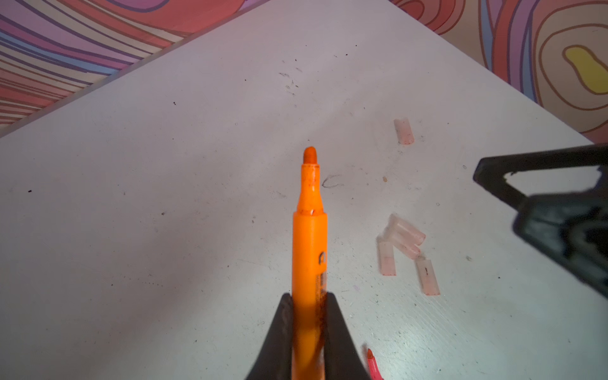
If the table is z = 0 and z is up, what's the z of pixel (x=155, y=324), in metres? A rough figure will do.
0.00m

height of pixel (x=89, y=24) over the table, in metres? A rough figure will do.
0.05m

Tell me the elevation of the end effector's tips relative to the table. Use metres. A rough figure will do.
0.16m

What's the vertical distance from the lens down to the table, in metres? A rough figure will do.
0.26m

